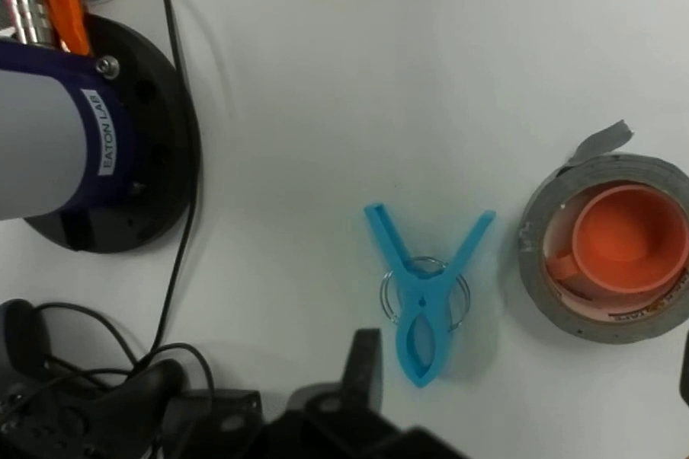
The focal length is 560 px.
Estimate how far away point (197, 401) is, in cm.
38.5
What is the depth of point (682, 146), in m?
0.317
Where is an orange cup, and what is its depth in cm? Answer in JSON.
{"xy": [627, 253], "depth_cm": 32.9}
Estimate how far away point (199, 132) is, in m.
0.377
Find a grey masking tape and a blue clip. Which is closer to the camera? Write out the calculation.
Grey masking tape: pixel (597, 166), depth: about 28.2 cm
Blue clip: pixel (424, 288), depth: about 34.7 cm
Comparison: 28.2 < 34.7
Answer: grey masking tape
